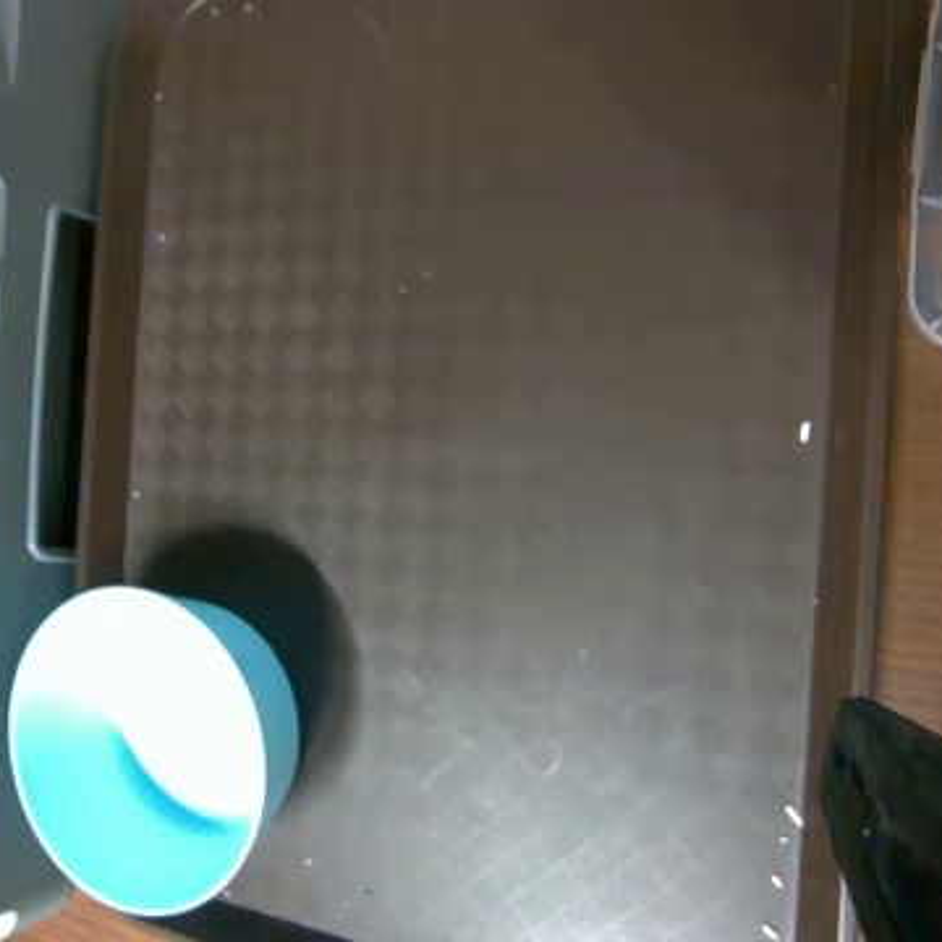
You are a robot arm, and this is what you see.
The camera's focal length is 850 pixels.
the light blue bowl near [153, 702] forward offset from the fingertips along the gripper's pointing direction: 217 mm
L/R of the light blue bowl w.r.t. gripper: left
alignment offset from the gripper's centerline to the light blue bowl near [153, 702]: 102 mm to the left / 172 mm down
